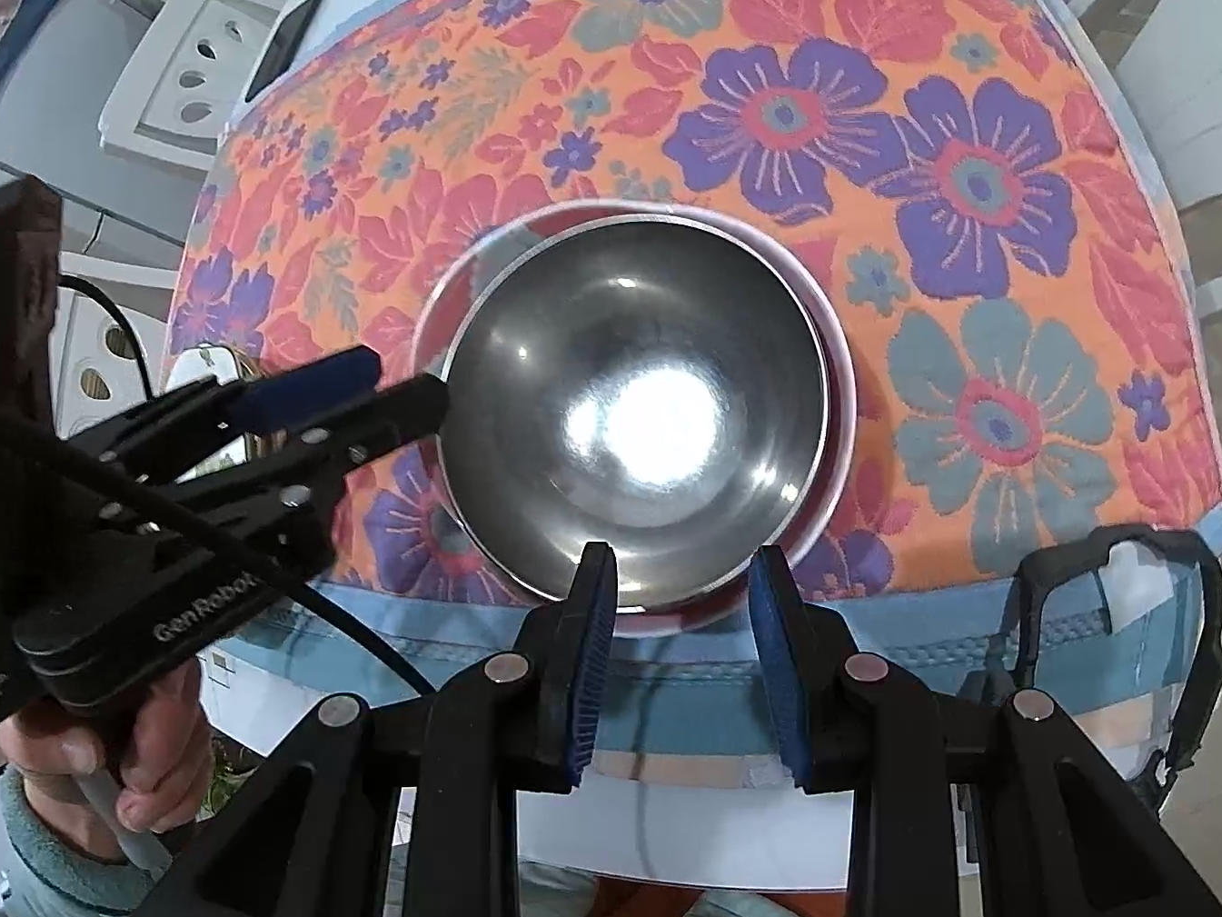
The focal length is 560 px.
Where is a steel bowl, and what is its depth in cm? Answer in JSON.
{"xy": [638, 379], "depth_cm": 16.9}
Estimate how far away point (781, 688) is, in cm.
8.3
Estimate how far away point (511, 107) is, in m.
0.283
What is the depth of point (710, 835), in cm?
20.4
